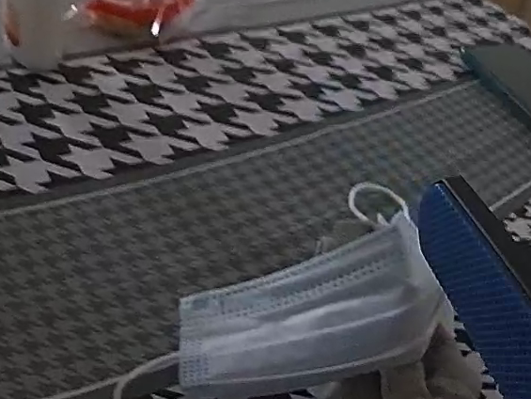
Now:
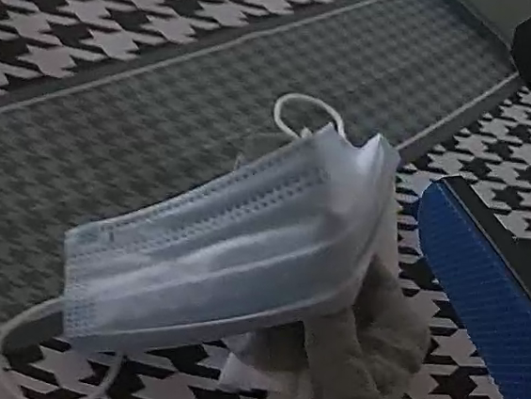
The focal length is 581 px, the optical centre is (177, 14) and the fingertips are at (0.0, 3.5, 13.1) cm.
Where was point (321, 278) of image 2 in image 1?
[398, 336]
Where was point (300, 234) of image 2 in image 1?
[383, 301]
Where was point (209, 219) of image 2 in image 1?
[308, 289]
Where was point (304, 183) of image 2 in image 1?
[390, 260]
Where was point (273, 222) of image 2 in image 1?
[362, 291]
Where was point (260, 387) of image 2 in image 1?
out of view
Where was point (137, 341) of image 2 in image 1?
[241, 388]
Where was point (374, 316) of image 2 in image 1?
[437, 368]
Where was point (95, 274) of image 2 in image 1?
[208, 334]
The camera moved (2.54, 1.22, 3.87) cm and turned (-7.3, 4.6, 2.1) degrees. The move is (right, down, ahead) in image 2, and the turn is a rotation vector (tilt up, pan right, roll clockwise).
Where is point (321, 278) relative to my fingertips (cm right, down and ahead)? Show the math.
Same point in image 1: (398, 336)
Lens distortion: too large to triangulate
Estimated depth ≈ 13.7 cm
Right of the camera ≈ 3.8 cm
Down from the camera ≈ 6.9 cm
Offset = (right, down, depth) − fingertips = (3.8, 6.9, 13.7) − (0.0, 3.5, 13.1) = (3.8, 3.4, 0.6) cm
Is that point where the fingertips would close? no
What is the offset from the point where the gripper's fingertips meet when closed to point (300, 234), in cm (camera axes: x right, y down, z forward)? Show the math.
Same point in image 1: (383, 301)
Lens distortion: too large to triangulate
Estimated depth ≈ 14.2 cm
Right of the camera ≈ 3.2 cm
Down from the camera ≈ 5.8 cm
Offset = (right, down, depth) − fingertips = (3.2, 5.8, 14.2) − (0.0, 3.5, 13.1) = (3.2, 2.3, 1.1) cm
Is that point where the fingertips would close? no
